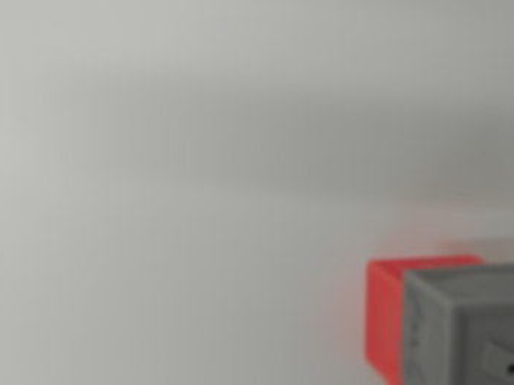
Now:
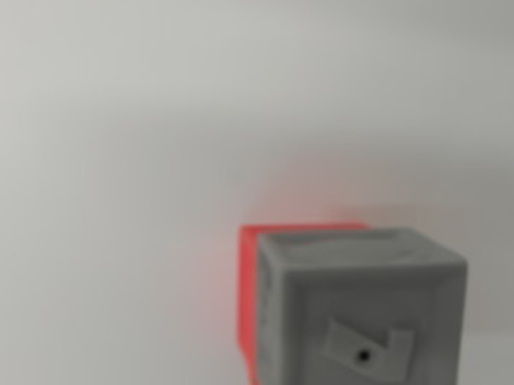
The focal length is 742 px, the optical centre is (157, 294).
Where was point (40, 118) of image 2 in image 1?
[203, 182]
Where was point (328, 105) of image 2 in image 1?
[441, 160]
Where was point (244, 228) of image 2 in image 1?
[374, 263]
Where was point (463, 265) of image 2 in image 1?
out of view
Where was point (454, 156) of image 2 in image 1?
out of view
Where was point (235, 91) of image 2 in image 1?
[364, 153]
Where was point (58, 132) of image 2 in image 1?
[217, 193]
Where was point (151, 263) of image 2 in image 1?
[294, 296]
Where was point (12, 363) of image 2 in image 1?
[177, 384]
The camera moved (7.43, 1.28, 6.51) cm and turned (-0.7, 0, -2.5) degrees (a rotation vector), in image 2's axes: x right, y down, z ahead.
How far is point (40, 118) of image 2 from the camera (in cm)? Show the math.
Same point in image 1: (203, 182)
Lens distortion: small
Without the rotation = (203, 182) rotated by (0.7, 0, 2.5) degrees = (208, 175)
Disparity in x = 208 - 40 = 168 px
Pixels from centre = 208 - 157 = 51 px
Depth = (focal length · move right - pixels from centre · move ahead) / disparity = (742 · 7.43 - 51 · 6.51) / 168 = (5513.06 - 332.01) / 168 = 5181.05 / 168 = 30.8 cm
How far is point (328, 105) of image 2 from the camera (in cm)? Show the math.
Same point in image 1: (441, 160)
Lens distortion: small
Without the rotation = (441, 160) rotated by (0.7, 0, 2.5) degrees = (447, 163)
Disparity in x = 447 - 328 = 119 px
Pixels from centre = 447 - 157 = 290 px
Depth = (focal length · move right - pixels from centre · move ahead) / disparity = (742 · 7.43 - 290 · 6.51) / 119 = (5513.06 - 1887.9) / 119 = 3625.16 / 119 = 30.5 cm
